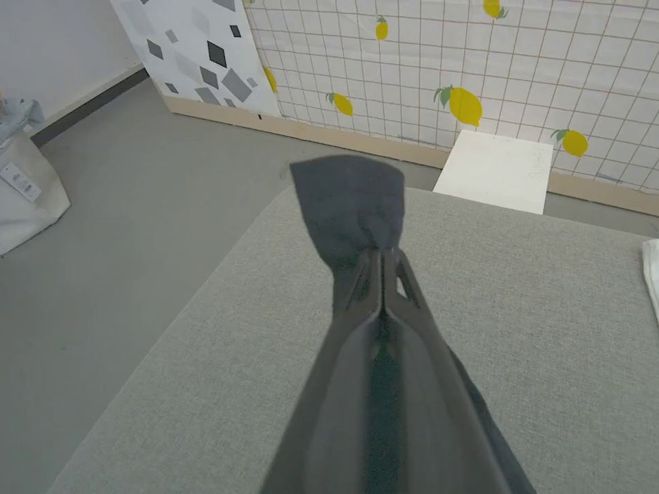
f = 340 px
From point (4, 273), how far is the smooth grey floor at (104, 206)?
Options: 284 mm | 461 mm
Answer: 284 mm
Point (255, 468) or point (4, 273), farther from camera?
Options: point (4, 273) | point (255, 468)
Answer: point (4, 273)
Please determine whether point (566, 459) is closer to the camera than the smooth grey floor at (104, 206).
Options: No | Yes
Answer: Yes
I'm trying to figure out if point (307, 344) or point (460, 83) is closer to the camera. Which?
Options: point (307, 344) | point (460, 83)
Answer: point (307, 344)
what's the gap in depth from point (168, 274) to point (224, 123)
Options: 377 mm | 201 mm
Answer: 377 mm
